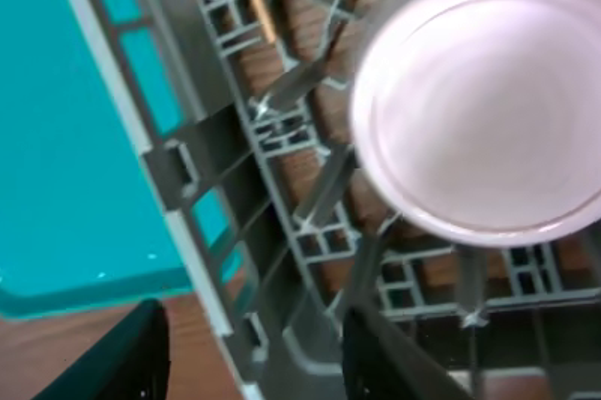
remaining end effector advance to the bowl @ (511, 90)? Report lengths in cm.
8.2 cm more.
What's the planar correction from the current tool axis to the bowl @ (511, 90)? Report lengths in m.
You'd move 0.084 m to the right and 0.022 m up.
